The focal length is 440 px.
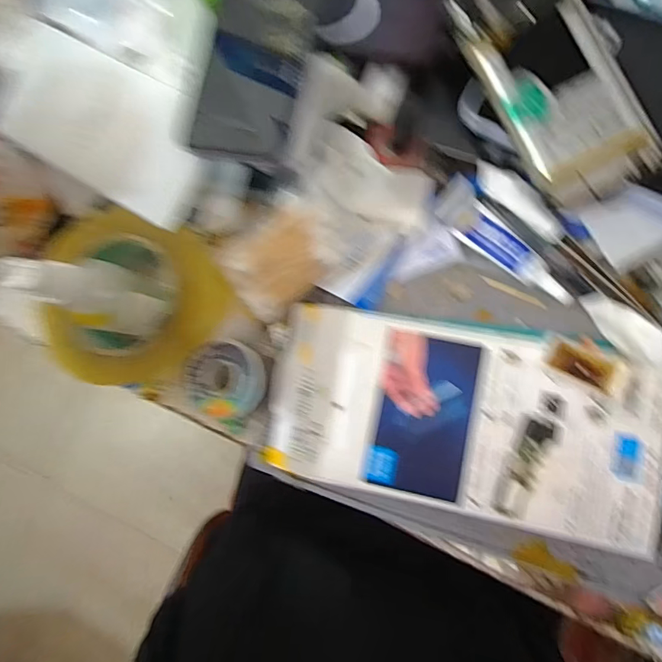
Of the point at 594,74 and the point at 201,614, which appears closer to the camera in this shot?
the point at 594,74

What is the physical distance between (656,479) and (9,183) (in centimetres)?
46.3

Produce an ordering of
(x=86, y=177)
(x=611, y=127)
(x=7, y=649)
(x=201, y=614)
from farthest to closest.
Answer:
(x=7, y=649)
(x=201, y=614)
(x=86, y=177)
(x=611, y=127)

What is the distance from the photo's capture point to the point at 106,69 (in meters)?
0.303

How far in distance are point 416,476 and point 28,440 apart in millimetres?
1399

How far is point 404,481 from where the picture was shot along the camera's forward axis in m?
0.289

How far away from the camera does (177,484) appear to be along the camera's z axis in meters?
1.352

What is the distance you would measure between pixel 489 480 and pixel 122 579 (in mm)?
1393

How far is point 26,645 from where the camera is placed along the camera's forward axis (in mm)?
1160

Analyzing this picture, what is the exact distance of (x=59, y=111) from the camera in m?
0.308

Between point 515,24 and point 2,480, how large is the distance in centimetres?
160.5

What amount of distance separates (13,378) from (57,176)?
44.74 inches

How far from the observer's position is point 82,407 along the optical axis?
132.7cm

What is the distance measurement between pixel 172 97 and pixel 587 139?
261 mm

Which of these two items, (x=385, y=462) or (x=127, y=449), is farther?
(x=127, y=449)

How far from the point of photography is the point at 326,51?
0.932ft

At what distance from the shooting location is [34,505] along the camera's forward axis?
129.7 cm

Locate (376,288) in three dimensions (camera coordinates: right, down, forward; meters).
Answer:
(0.032, -0.030, 0.311)

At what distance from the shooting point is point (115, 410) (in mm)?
1372

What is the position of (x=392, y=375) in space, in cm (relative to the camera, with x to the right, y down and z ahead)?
(4.2, 3.0, 29.4)

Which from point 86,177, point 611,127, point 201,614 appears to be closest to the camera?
point 611,127

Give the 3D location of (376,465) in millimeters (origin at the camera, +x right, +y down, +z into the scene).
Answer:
(30, 89, 290)

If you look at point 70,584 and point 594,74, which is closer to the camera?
point 594,74
